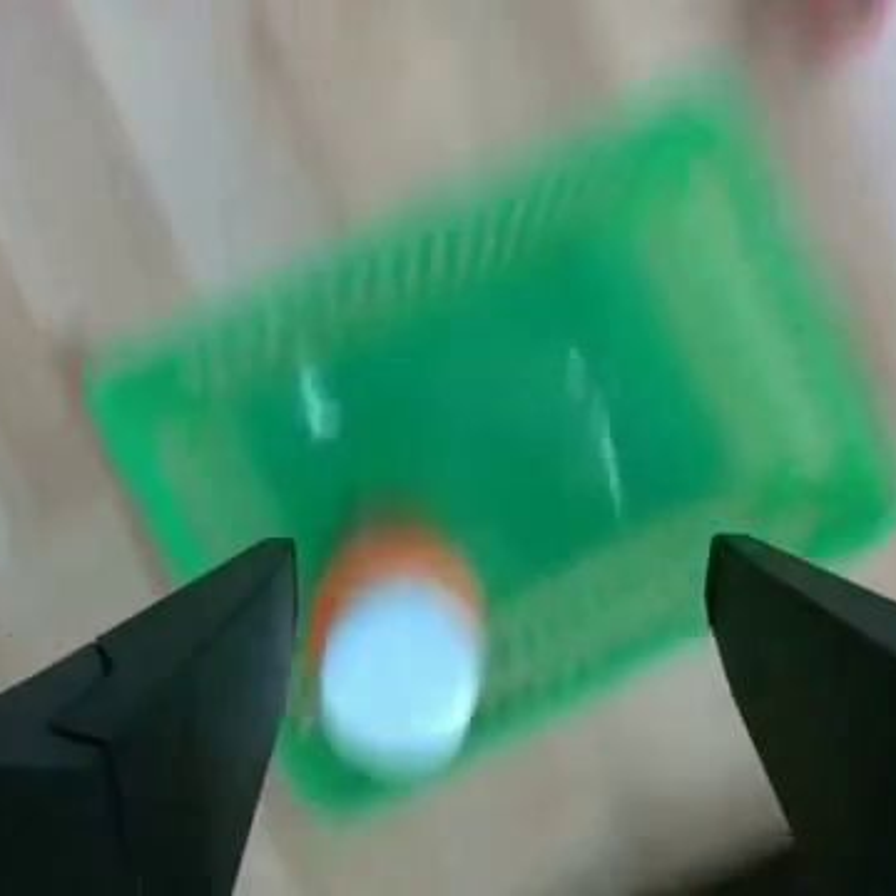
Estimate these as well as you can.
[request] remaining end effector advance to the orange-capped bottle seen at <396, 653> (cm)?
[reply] around 2.1cm
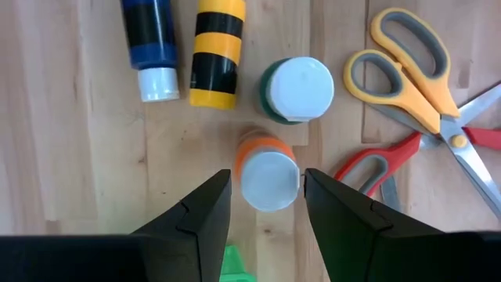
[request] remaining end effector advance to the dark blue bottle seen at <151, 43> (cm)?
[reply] around 8.3cm
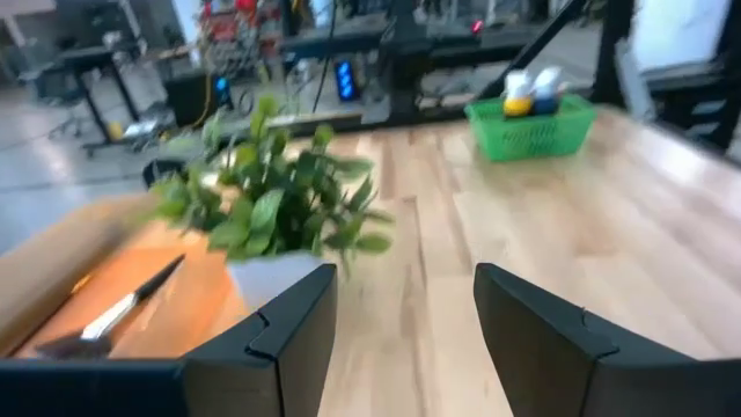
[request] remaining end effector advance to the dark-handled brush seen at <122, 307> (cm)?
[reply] around 18.3cm
